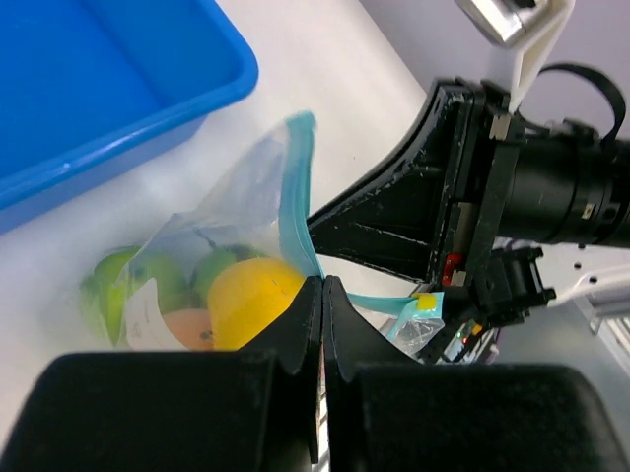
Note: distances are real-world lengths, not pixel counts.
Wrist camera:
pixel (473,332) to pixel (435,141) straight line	426mm
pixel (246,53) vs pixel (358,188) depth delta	135mm
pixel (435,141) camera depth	179mm
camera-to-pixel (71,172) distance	259mm
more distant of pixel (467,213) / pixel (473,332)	pixel (473,332)
